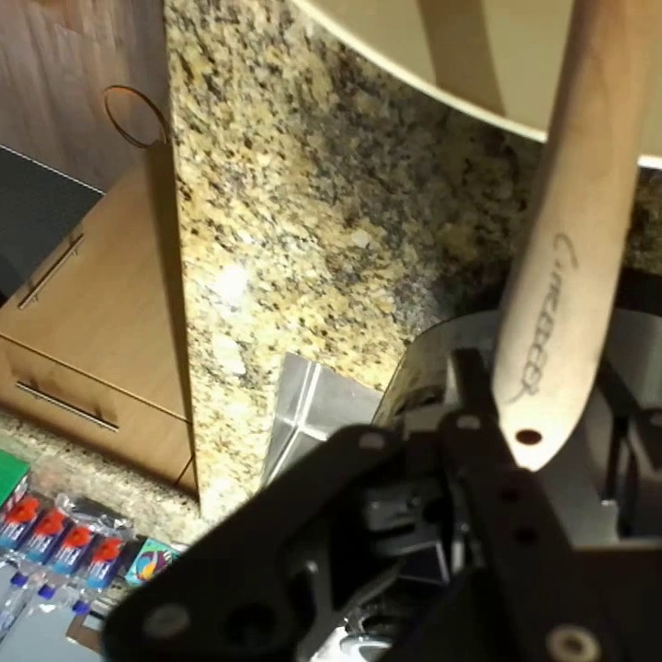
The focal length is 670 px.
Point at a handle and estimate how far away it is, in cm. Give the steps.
Location: (559, 292)
Edges: (530, 220), (624, 241)
Span in the image = √((624 - 530)² + (241 - 220)²) = 96 px
Physical span ≈ 2.1 cm
Depth = focal length · physical span / span in the image = 670 · 2.1 / 96 = 14.7 cm
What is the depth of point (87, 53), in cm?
162.4
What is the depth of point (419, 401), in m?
0.33
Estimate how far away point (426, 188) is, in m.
0.37
